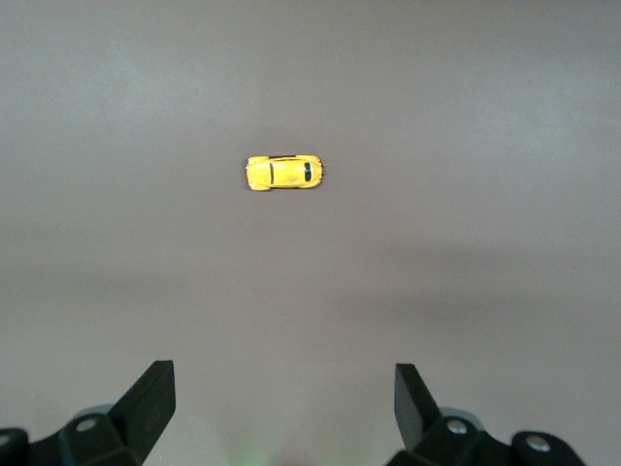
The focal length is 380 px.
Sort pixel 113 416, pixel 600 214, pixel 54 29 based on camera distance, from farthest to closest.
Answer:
pixel 600 214 → pixel 54 29 → pixel 113 416

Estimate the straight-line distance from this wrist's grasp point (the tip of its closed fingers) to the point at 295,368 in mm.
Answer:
481

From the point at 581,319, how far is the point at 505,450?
2.092 ft

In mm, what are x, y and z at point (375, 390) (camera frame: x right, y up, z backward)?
(104, -261, -626)

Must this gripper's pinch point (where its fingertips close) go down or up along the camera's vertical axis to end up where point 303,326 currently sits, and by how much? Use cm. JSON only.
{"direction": "down", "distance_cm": 8.8}

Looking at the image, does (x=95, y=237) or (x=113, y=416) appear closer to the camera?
(x=113, y=416)

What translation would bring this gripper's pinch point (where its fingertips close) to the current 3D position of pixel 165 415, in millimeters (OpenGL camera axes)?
(-46, -10, 20)

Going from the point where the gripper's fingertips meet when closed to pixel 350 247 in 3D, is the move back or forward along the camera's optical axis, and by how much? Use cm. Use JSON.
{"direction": "forward", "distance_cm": 41.4}

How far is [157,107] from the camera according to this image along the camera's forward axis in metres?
0.535

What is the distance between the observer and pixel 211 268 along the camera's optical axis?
0.583 meters

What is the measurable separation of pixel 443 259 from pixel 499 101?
9.60 inches

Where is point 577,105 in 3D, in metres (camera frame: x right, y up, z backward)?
(0.384, 0.187, -0.539)

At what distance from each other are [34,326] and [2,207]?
19.4 cm

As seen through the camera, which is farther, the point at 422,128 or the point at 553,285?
the point at 553,285

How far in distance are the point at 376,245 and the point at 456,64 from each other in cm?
28.1

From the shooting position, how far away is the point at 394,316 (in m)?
0.599

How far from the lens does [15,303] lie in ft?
1.938

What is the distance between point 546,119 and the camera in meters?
0.542

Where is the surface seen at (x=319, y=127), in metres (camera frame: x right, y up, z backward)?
(0.010, 0.154, -0.543)

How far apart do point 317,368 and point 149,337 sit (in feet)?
0.909

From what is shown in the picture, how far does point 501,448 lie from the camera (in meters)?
0.102

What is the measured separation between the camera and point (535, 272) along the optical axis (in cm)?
58.7

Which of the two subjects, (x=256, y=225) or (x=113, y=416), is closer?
(x=113, y=416)

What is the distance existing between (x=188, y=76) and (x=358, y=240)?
341 millimetres

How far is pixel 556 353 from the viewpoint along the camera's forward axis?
0.614 m

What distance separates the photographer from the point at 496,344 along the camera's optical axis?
610 millimetres

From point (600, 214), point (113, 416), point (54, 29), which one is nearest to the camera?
point (113, 416)
